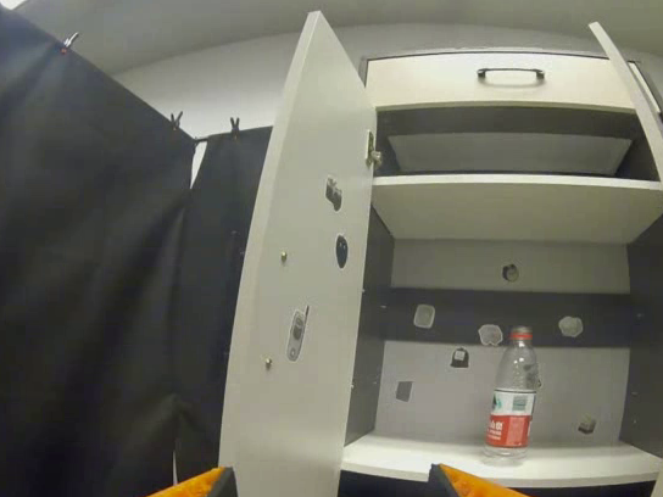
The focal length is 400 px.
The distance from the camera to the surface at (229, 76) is 1956 mm.
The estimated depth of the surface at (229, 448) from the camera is 243 mm.
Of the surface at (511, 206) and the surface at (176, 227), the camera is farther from the surface at (176, 227).
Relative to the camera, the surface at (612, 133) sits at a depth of 520 mm.
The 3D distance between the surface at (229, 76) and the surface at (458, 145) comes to 1753 mm.
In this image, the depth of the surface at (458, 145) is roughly 678 mm.
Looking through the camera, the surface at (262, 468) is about 270 mm away.
